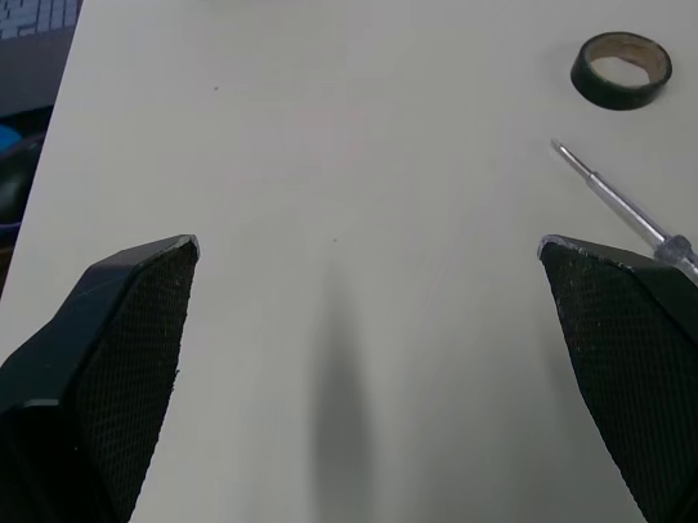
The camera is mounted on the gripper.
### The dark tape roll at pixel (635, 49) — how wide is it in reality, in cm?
About 3.8cm

